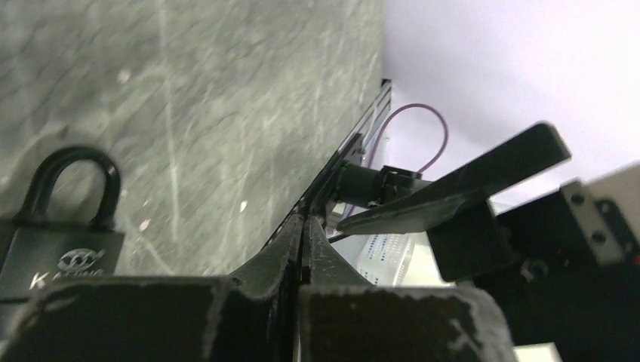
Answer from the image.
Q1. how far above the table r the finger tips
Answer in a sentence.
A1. The fingertips are 121 millimeters off the table.

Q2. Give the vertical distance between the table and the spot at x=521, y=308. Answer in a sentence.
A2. Relative to the table, the height of the spot at x=521, y=308 is 226 millimeters.

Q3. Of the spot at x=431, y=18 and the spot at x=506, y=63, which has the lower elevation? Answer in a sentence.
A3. The one that's lower is the spot at x=431, y=18.

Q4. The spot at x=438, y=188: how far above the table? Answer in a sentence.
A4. Measured up from the table, the spot at x=438, y=188 is at 171 millimeters.

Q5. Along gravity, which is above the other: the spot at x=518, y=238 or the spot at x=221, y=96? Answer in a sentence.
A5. The one that's higher is the spot at x=518, y=238.

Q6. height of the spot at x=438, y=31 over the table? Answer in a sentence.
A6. The spot at x=438, y=31 is 85 millimeters above the table.

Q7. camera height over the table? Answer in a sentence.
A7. The lens's height over the table is 180 millimeters.

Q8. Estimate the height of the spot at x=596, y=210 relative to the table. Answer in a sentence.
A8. Measured up from the table, the spot at x=596, y=210 is at 243 millimeters.

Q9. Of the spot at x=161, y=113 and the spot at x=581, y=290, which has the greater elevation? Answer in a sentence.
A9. Of the spot at x=161, y=113 and the spot at x=581, y=290, the spot at x=581, y=290 is higher.

